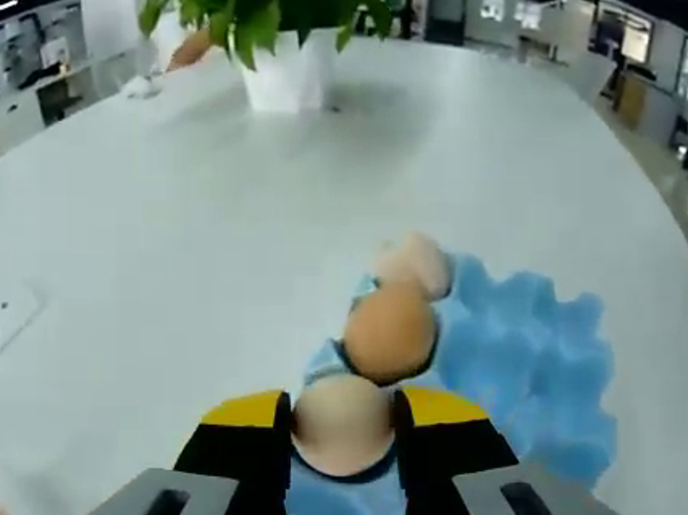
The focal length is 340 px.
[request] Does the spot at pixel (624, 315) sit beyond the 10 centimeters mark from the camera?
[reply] Yes.
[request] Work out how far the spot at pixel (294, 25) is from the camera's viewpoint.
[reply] 34.6 centimeters.
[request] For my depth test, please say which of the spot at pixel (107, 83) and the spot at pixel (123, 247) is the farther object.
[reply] The spot at pixel (107, 83).
